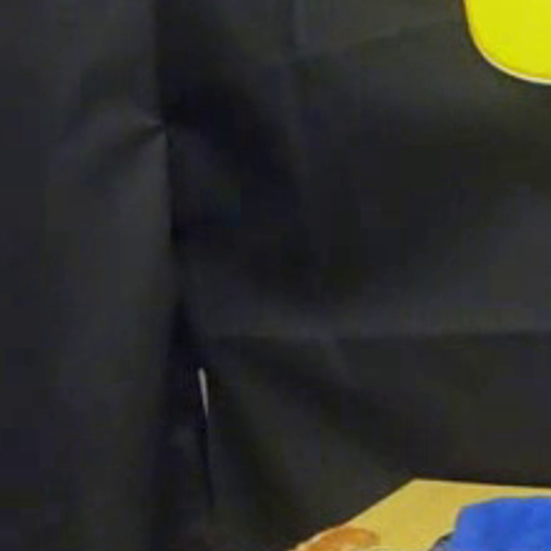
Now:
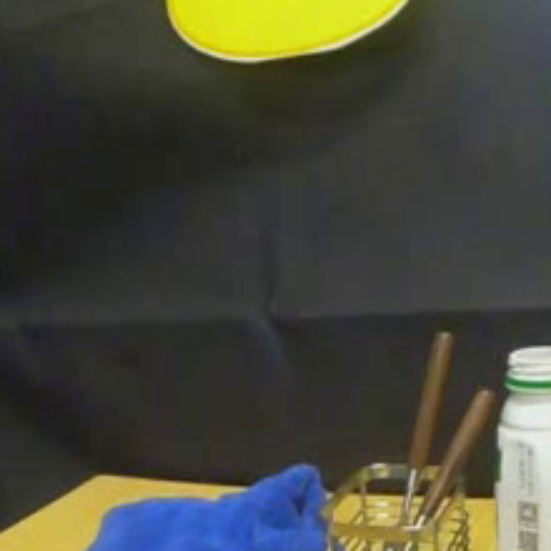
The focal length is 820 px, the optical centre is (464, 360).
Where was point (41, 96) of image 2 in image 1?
[350, 117]
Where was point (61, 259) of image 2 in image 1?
[382, 272]
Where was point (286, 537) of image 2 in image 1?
out of view
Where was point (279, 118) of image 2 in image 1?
out of view
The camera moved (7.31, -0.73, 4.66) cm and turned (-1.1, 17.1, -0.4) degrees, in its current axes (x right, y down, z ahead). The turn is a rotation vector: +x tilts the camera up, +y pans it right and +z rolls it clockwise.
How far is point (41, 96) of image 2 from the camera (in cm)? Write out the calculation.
Same point in image 1: (350, 117)
Lens distortion: too large to triangulate
Depth by eye: about 74.3 cm
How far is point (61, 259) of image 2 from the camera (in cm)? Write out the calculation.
Same point in image 1: (382, 272)
Lens distortion: too large to triangulate
Depth by eye: about 77.6 cm
